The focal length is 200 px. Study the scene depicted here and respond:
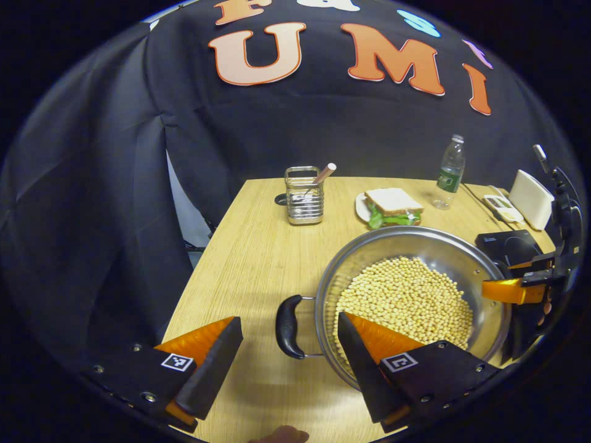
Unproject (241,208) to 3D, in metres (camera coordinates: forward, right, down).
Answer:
(0.479, -0.137, -0.038)

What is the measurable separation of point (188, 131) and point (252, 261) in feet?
1.938

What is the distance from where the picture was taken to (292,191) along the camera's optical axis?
38.2 cm

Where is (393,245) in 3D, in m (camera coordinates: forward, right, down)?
(0.272, 0.150, 0.042)

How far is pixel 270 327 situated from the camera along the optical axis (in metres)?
0.219

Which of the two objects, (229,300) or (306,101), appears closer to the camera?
(229,300)

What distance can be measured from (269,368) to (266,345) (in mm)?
37

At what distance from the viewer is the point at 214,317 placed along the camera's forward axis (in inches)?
8.96

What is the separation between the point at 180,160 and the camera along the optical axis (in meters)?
0.566

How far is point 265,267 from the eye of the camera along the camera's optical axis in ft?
1.022

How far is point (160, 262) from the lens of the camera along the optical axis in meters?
0.526

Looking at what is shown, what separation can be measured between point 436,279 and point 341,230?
0.216m

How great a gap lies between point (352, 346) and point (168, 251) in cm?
65.2

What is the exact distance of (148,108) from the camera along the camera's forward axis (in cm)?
40.6

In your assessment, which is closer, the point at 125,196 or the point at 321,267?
the point at 321,267

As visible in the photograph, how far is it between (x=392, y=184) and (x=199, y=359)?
63.6 cm

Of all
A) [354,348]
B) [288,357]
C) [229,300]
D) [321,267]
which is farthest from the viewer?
[321,267]

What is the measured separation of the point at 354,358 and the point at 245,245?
301 millimetres

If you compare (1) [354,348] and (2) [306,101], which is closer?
(1) [354,348]

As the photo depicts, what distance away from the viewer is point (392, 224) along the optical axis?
36.3 centimetres

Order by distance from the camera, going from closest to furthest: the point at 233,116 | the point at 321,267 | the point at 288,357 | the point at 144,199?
the point at 288,357 < the point at 321,267 < the point at 144,199 < the point at 233,116

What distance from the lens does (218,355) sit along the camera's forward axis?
0.266 ft

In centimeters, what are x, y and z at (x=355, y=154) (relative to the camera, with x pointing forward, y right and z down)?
(63.3, 21.4, -26.7)
